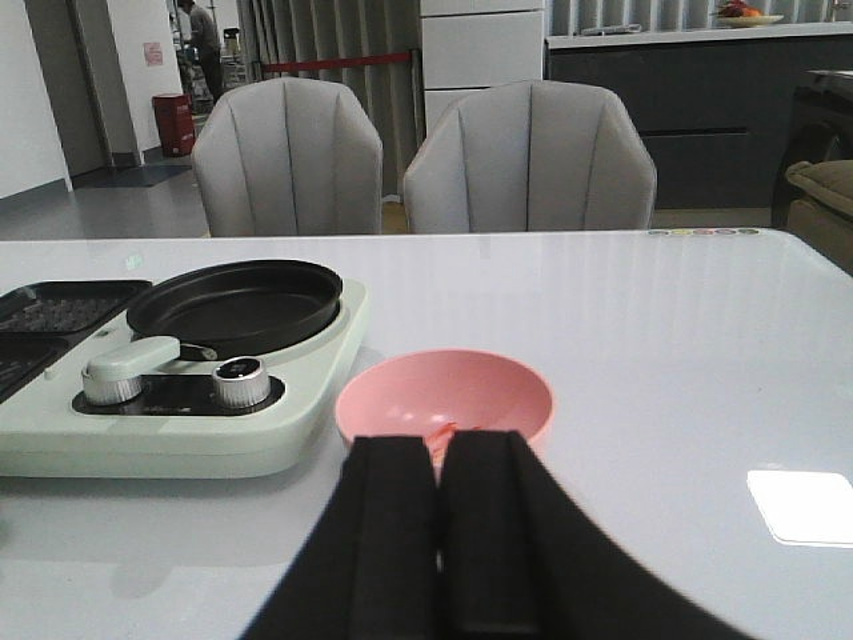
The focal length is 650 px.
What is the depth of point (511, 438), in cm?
11.1
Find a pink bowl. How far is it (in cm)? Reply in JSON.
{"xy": [413, 394], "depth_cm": 44.4}
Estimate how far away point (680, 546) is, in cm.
35.9
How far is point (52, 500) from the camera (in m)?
0.420
